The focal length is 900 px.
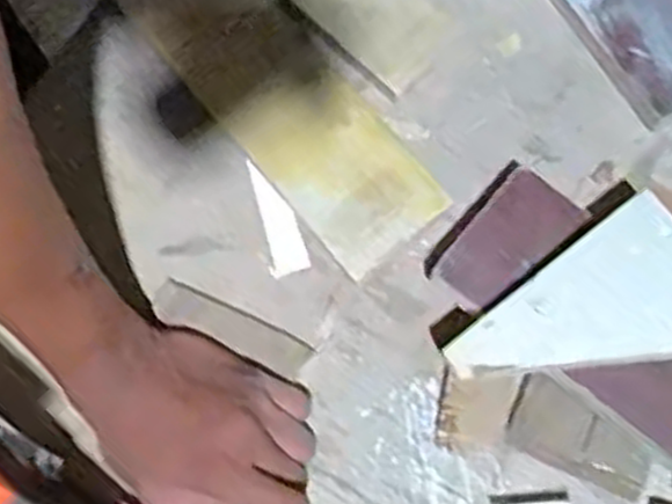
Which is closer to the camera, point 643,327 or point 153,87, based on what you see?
point 643,327

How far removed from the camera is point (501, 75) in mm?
598

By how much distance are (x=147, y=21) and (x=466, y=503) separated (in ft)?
1.23

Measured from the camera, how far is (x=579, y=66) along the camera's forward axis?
0.59m

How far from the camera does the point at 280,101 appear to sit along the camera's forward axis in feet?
1.93

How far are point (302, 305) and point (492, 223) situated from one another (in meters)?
0.13

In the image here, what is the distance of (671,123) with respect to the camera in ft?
1.86

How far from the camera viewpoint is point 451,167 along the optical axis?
1.885ft

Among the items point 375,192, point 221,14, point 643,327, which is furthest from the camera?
point 221,14

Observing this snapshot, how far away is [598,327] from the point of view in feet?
1.60

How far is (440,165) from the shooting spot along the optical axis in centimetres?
57.3

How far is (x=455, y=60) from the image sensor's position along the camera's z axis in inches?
23.53

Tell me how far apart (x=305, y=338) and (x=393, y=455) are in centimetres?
8.8

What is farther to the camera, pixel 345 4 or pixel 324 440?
pixel 345 4

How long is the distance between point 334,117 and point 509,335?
184 mm

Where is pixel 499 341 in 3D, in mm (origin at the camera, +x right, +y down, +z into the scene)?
(90, 49, 489)

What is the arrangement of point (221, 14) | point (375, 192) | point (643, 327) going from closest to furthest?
point (643, 327) < point (375, 192) < point (221, 14)

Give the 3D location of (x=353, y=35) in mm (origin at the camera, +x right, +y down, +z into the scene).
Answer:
(12, -143, 596)

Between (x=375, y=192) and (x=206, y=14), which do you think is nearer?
(x=375, y=192)

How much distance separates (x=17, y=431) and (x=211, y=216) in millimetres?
175

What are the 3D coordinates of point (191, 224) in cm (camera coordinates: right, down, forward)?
(-9.1, -1.8, 57.9)

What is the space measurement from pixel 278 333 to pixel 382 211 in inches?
3.85

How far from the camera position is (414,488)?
1.712 ft
